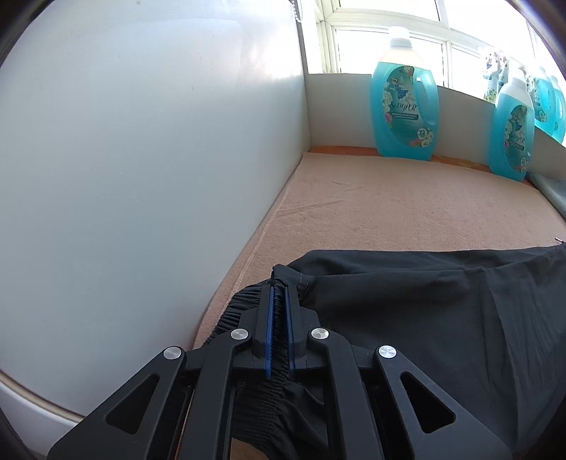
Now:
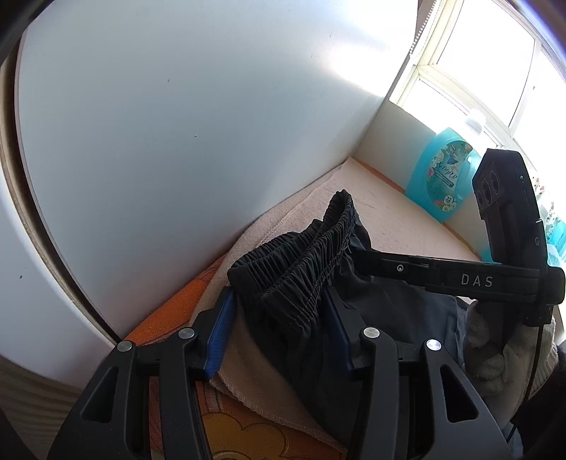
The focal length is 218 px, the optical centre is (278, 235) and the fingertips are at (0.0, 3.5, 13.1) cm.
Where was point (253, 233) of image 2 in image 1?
[210, 316]
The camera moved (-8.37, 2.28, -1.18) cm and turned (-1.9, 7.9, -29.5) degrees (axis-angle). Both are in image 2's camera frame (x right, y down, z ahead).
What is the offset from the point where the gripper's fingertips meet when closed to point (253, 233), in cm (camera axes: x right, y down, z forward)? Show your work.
In image 1: (210, 316)
Lens distortion: small
Without the rotation = (210, 316) rotated by (1.9, -7.9, 29.5) degrees = (145, 259)
Shift in x = 145 - 253 = -108 px
Pixels from centre = 145 - 278 = -133 px
Depth = (focal length * move right - pixels from centre * move ahead) / shift = (218 * (-8.37) - (-133) * (-1.18)) / (-108) = (-1824.66 - 156.94) / (-108) = -1981.6 / (-108) = 18.3 cm
Right of the camera = (x - centre x) * depth / focal length = (253 - 278) * 18.3 / 218 = -2.1 cm
Down from the camera = (y - centre y) * depth / focal length = (233 - 235) * 18.3 / 218 = -0.2 cm
From the fingertips = (right, down, depth) - fingertips = (-2.1, -0.2, 18.3) - (0.0, 3.5, 13.1) = (-2.1, -3.7, 5.2) cm
Between the fingers? no
